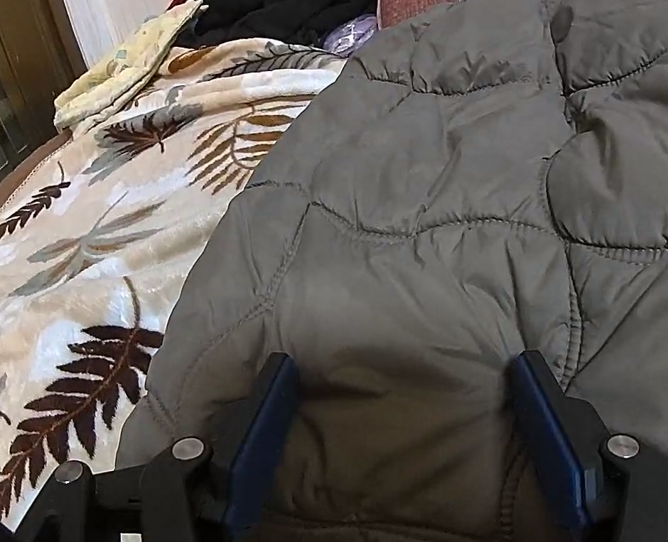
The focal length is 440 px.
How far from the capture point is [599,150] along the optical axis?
0.119 metres

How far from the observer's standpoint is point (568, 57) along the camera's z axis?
159 mm

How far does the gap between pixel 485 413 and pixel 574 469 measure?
1.35 inches

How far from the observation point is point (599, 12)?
0.151m

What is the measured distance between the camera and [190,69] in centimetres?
51.9

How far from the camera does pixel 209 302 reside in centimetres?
14.4

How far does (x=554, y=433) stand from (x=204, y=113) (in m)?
0.450

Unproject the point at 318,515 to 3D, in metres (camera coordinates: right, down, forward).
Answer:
(-0.006, 0.065, 0.103)

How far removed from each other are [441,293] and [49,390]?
220mm

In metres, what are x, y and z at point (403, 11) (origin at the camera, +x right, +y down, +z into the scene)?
(0.064, -0.269, 0.392)

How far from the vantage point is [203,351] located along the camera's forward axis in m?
0.133

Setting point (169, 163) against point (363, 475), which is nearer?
point (363, 475)

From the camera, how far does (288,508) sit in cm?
10.7

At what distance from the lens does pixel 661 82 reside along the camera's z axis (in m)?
0.115

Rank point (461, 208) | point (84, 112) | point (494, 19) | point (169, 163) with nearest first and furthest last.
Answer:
point (461, 208)
point (494, 19)
point (169, 163)
point (84, 112)

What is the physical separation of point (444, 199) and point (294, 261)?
0.054 meters

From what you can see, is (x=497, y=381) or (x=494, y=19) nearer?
(x=497, y=381)

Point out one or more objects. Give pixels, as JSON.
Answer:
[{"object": "leaf-print blanket", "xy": [55, 285]}]
